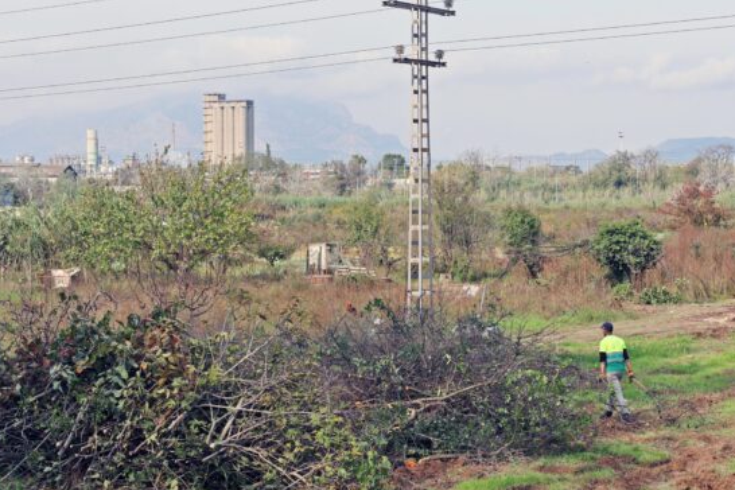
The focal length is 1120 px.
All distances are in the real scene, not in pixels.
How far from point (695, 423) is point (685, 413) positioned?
723 millimetres

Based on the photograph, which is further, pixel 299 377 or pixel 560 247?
pixel 560 247

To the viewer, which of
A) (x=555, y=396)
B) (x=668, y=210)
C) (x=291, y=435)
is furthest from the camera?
(x=668, y=210)

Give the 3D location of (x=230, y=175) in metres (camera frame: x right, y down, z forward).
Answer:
(-3.94, -2.00, 32.34)

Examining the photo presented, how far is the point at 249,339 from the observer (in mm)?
13457

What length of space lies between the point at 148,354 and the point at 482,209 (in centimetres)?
2990

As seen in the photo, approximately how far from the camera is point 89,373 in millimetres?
12826

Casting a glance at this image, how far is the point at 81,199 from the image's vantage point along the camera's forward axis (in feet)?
116

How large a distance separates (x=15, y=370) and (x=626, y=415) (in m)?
8.63

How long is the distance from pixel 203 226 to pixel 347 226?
43.9 feet

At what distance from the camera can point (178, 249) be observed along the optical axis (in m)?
31.6

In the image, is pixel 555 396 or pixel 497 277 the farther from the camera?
pixel 497 277

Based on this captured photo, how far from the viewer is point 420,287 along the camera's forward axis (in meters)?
25.0

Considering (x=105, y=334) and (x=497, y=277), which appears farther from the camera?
(x=497, y=277)

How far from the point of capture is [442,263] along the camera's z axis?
39.5 meters

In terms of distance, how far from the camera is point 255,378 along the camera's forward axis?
42.7ft

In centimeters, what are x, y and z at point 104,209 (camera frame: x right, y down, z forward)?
(-765, -104, 3259)

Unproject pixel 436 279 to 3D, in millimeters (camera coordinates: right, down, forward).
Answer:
(2354, 1165, 38237)

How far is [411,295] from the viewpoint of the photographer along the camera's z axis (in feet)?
84.8

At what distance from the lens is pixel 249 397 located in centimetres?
1250

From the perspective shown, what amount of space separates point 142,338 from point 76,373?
2.78 feet

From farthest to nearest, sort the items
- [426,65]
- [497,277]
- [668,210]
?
[668,210] > [497,277] > [426,65]

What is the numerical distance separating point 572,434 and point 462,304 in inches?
538
